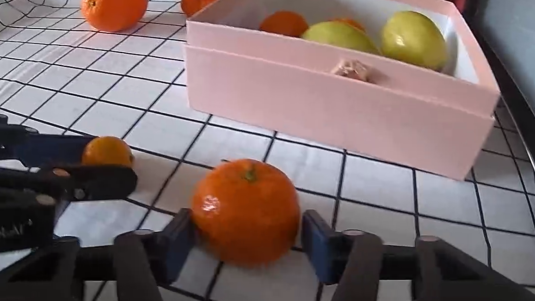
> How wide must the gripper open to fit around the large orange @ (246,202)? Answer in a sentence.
For the large orange @ (246,202), the width is 4.1 cm.
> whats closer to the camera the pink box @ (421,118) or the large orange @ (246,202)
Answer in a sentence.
Checking the pink box @ (421,118) against the large orange @ (246,202), the one with less depth is the large orange.
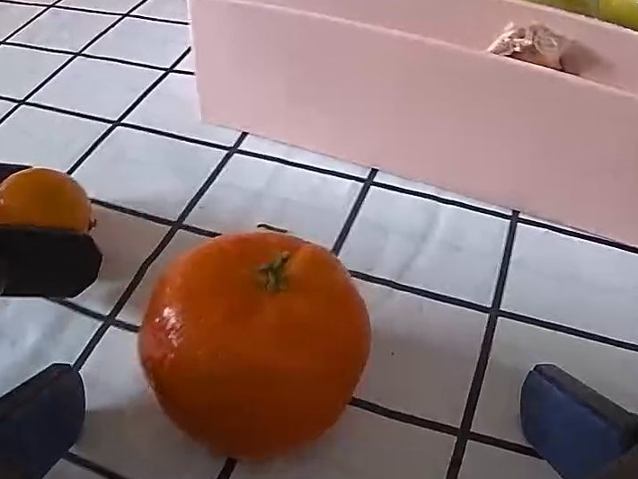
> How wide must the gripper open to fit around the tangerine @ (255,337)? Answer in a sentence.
For the tangerine @ (255,337), the width is 4.8 cm.
